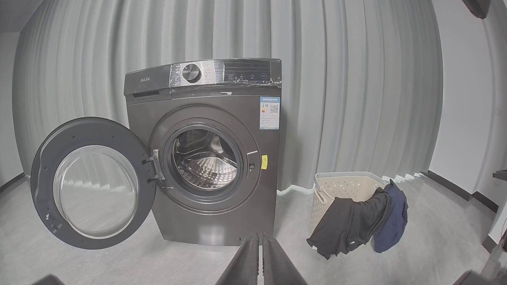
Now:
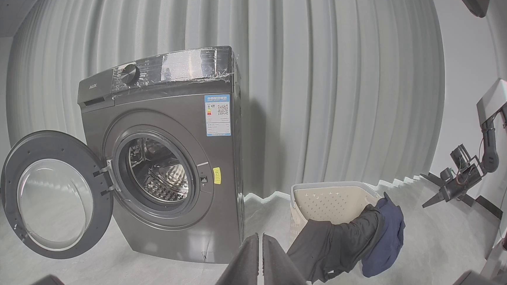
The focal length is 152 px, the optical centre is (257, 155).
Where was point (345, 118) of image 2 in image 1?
[353, 119]
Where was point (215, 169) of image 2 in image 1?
[263, 157]
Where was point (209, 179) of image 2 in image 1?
[256, 165]
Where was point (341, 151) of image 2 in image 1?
[349, 148]
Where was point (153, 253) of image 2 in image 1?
[187, 239]
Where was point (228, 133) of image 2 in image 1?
[277, 127]
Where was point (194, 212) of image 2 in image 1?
[238, 196]
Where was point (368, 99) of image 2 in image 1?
[374, 102]
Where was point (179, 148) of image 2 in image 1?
[232, 138]
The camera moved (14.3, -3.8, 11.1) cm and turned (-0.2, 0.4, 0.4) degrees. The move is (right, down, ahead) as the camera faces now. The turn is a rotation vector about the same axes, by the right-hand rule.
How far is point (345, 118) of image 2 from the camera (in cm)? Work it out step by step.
In image 1: (353, 119)
Lens distortion: too large to triangulate
Estimated depth ≈ 98.5 cm
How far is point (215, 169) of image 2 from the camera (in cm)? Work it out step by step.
In image 1: (263, 157)
Lens distortion: small
Corrected for the turn = (263, 157) rotated by (0.2, -0.4, -0.4) degrees = (262, 156)
Shift in x = 262 − 215 = 47 px
Pixels from centre = 262 − 257 = 5 px
Depth = (focal length × move right − pixels from centre × move ahead) / shift = (152 × 14.3 − 5 × 11.1) / 47 = (2173.6 − 55.5) / 47 = 2118.1 / 47 = 45.1 cm
